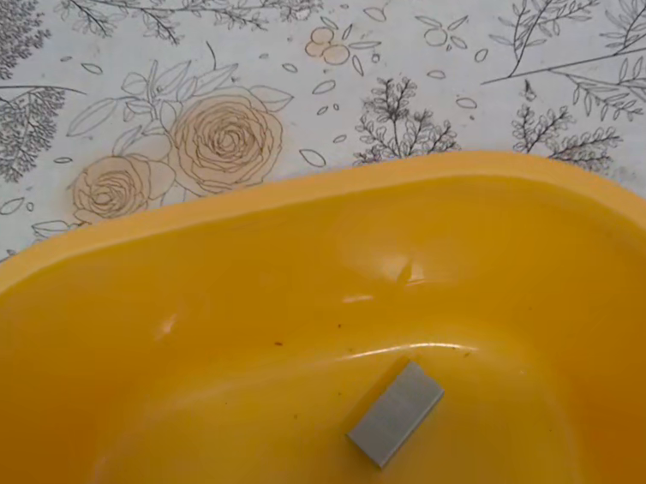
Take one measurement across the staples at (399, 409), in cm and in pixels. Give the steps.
Actual size ≈ 2.6 cm
Opposite edges: (363, 453), (428, 376)
Size in pixels = √((428 - 363)² + (453 - 376)²) = 101 px
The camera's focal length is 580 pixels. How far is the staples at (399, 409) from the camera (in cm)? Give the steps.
Distance from the camera = focal length × actual size / size in pixels = 580 × 2.6 / 101 = 14.9 cm
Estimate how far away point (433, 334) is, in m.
0.16
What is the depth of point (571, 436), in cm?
15.4
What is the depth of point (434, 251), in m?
0.13
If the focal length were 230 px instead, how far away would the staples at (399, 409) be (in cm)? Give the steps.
Distance from the camera = focal length × actual size / size in pixels = 230 × 2.6 / 101 = 5.9 cm
